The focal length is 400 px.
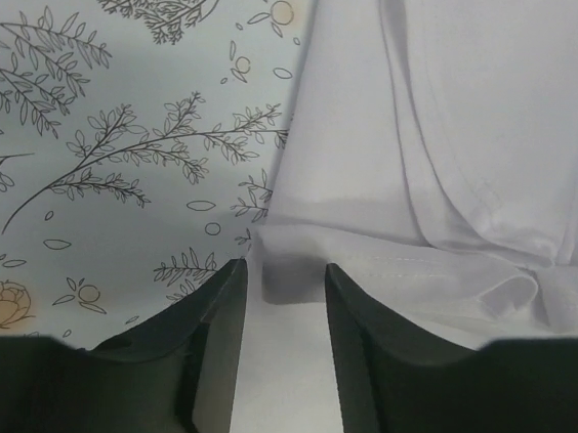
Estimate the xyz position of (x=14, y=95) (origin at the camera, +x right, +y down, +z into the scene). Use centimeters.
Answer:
(-9.3, -4.1, 13.5)

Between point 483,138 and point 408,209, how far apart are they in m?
0.05

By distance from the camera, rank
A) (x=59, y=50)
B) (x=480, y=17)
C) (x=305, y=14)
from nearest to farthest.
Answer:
(x=59, y=50) → (x=305, y=14) → (x=480, y=17)

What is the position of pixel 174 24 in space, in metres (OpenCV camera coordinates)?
(-0.042, -0.070, 0.146)

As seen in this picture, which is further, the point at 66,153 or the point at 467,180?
the point at 467,180

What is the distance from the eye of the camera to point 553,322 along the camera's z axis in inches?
8.25

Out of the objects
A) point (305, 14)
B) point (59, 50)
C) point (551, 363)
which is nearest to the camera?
point (551, 363)

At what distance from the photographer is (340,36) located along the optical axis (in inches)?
6.57

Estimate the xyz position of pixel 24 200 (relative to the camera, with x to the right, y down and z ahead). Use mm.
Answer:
(-96, -6, 143)

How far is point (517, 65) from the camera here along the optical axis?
19.5 centimetres

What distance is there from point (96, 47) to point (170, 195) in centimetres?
5.8

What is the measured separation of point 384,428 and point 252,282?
0.12 metres

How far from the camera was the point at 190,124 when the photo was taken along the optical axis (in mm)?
156

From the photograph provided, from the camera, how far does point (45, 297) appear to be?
0.15m

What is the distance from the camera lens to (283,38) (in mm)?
160

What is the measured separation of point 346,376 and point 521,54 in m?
0.18

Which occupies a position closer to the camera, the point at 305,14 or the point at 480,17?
the point at 305,14

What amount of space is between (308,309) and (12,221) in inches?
4.92

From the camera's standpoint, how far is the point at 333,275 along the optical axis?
12.7 centimetres

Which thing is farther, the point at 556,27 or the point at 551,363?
the point at 556,27

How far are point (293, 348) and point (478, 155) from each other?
12.8 centimetres

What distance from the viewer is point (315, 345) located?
193mm

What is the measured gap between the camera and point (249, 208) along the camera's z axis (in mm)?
171
